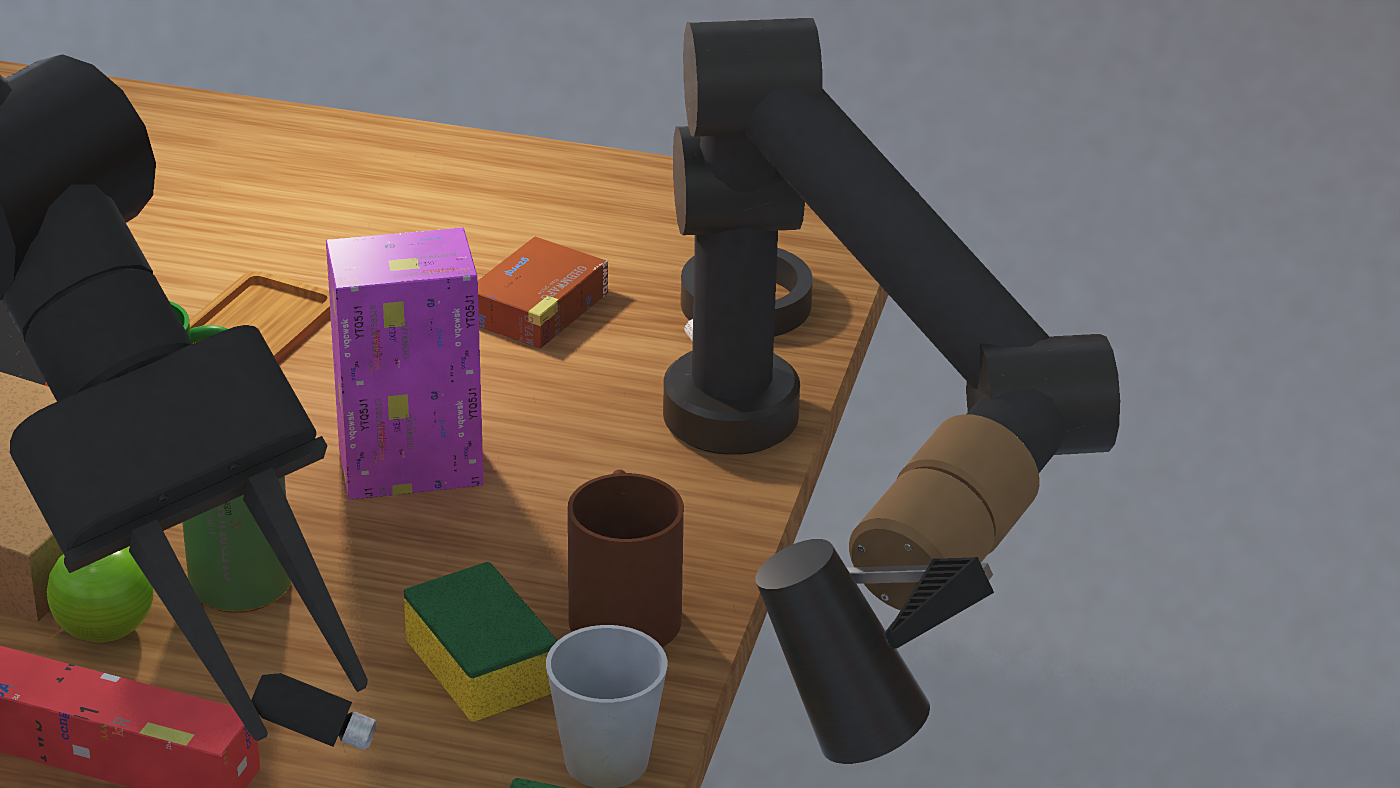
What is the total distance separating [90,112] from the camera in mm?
1268

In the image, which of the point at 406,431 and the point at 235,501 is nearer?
the point at 235,501

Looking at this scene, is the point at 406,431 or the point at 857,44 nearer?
the point at 406,431

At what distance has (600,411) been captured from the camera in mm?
2006

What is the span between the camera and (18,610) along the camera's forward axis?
70.86 inches

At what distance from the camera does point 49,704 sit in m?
1.66

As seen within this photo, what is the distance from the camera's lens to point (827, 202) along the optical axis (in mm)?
1761

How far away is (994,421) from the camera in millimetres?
1672

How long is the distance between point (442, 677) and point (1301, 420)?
7.032 ft

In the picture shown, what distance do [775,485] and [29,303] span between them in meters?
0.78

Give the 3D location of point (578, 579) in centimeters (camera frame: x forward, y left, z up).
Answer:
(176.5, 7.5, -11.5)

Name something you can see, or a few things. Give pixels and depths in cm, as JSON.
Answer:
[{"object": "cup", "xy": [606, 701], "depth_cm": 162.9}, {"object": "sponge", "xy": [479, 640], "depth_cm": 172.7}]

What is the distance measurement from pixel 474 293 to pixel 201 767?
0.37m

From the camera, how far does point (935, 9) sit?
4.64 meters

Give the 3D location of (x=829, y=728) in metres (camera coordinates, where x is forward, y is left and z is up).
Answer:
(1.576, -0.072, -0.185)

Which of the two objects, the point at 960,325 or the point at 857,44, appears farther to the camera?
the point at 857,44

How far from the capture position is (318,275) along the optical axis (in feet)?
7.05

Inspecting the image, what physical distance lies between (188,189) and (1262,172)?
7.616ft
